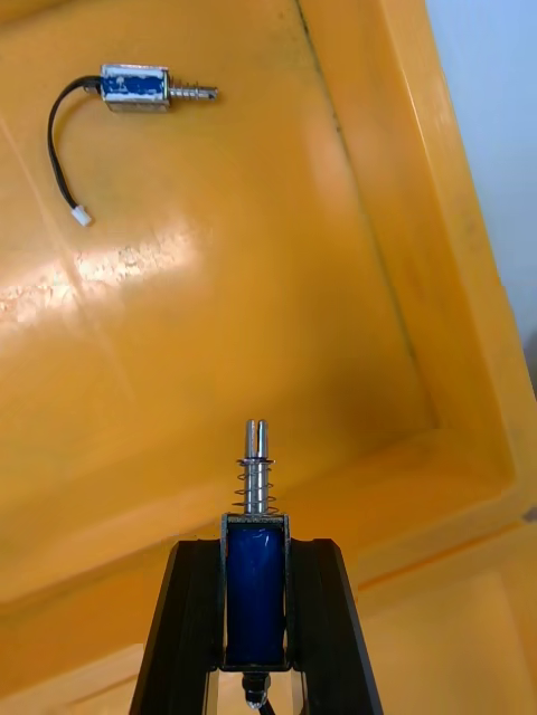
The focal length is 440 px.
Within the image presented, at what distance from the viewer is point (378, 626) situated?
274mm

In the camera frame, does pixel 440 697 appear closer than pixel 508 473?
No

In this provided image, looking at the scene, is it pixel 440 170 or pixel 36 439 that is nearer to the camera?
pixel 440 170

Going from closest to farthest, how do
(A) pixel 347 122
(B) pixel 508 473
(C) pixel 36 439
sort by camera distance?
(B) pixel 508 473 → (A) pixel 347 122 → (C) pixel 36 439

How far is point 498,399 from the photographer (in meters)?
0.182

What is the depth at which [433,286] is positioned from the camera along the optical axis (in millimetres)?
195

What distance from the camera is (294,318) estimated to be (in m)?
0.236

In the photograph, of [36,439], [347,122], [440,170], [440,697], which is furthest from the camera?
[440,697]

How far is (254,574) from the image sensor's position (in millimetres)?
93

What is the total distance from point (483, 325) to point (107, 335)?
17.7 cm

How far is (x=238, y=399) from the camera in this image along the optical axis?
0.241m

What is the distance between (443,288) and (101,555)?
23.1 cm

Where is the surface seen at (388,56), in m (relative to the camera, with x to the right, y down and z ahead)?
(0.048, -0.107, 0.160)

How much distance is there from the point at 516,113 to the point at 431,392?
0.510 feet

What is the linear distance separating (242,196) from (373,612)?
8.16 inches

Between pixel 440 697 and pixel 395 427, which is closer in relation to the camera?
pixel 395 427

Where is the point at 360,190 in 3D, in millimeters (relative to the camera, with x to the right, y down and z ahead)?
(53, -81, 227)

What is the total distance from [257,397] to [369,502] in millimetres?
79

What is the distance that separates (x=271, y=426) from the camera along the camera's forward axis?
24.5cm

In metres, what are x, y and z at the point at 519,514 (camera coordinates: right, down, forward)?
(0.116, 0.074, 0.193)

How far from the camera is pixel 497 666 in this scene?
0.943ft

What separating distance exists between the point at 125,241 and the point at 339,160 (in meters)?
0.117

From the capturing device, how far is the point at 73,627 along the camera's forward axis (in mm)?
216
